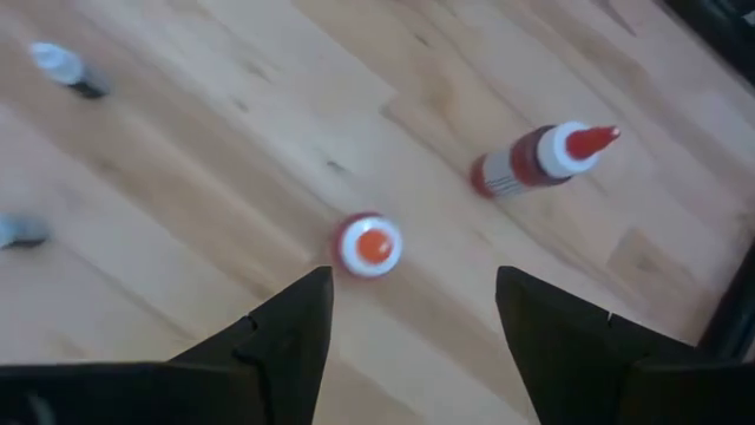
Operator: If the box drawn around the red-capped bottle seen at 555,152 is expanded until it covers the white cap seen at 61,64 too, which vertical edge of the box stays where it was, the right or left one?
Robot: Right.
Operator: Which way should the camera pan to bring the red-capped bottle seen at 555,152 to the centre of the view, left or right?
Robot: Right.
Operator: Cropping in from just one edge, from which edge, top or bottom, would the white cap seen at 61,64 survive longer than the red-capped bottle seen at 555,152?
Robot: Bottom.
Operator: If a perception system reported the white cap seen at 61,64's side relative to the gripper in the camera view without error, which side would it report, left or right?
Robot: Left.
